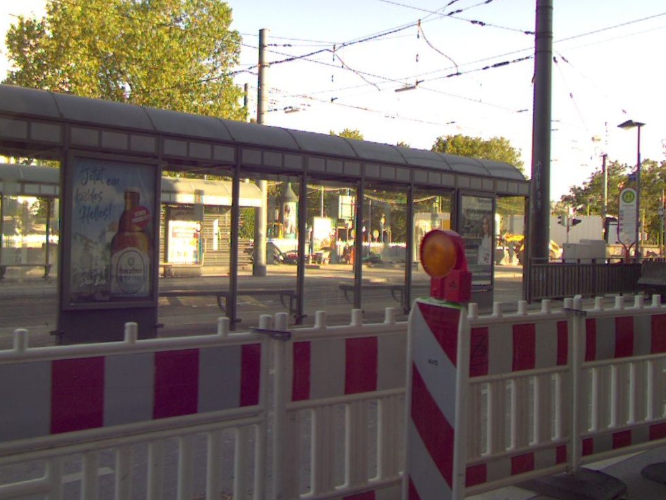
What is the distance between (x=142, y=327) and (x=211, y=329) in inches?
42.7

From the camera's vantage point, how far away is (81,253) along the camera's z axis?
7.76 meters

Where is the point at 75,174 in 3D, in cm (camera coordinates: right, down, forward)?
(-313, -88, 770)

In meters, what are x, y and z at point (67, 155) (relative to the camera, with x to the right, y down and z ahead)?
(-3.16, -1.07, 7.49)

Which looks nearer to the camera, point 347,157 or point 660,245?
point 347,157

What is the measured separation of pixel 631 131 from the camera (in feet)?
63.9

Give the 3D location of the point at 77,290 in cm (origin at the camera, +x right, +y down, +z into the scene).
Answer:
(-312, 48, 774)

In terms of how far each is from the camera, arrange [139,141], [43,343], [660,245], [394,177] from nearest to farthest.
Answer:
[43,343] → [139,141] → [394,177] → [660,245]

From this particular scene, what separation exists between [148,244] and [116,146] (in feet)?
4.23

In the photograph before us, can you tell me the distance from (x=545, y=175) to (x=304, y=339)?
923 centimetres

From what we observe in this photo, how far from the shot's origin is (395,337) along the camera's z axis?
31.1 feet

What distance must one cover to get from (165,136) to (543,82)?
34.1 ft

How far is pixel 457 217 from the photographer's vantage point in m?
13.3

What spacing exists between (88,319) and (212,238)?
14.3 metres

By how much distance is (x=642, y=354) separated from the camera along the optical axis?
475cm

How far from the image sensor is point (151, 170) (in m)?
8.41

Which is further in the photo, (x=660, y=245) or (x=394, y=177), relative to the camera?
(x=660, y=245)

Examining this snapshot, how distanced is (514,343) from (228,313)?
6.07 m

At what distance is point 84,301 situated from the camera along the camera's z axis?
7803 millimetres

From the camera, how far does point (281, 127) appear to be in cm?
1060

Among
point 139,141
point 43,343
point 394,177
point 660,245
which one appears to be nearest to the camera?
point 43,343

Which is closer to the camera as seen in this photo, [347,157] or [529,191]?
[347,157]

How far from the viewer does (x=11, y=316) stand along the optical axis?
1103cm
